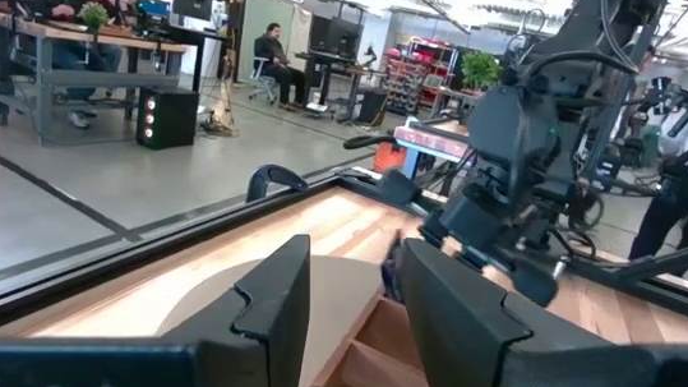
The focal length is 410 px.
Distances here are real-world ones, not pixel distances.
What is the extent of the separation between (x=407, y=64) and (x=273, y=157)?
2.23m

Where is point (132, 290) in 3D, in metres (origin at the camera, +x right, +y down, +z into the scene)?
(-0.207, 0.095, 0.394)

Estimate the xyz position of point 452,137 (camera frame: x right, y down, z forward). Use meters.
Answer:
(0.552, -0.288, 2.134)

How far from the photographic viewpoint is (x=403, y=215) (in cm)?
79.6

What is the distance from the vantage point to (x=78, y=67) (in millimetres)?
3238

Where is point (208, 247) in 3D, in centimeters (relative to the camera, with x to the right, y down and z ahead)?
(-16.8, 6.6, 50.6)

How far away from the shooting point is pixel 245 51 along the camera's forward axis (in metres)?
5.23

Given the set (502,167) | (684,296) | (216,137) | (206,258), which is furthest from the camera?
(216,137)

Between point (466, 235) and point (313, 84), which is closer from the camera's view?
point (466, 235)

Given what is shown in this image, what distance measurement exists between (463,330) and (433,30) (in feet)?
19.08

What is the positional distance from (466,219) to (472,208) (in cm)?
1.2

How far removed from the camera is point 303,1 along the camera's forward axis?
527.6 centimetres

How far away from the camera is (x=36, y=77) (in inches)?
116.68

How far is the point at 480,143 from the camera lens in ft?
1.10

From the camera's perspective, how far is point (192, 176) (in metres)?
3.14

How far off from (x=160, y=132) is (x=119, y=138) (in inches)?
17.33

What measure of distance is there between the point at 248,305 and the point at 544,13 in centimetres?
588.2

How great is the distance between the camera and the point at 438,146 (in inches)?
83.22

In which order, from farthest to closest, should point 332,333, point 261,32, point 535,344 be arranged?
point 261,32
point 332,333
point 535,344

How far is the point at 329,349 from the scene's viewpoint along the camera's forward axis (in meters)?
0.38

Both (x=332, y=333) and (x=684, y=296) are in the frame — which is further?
(x=684, y=296)

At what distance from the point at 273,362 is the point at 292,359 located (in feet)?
0.06
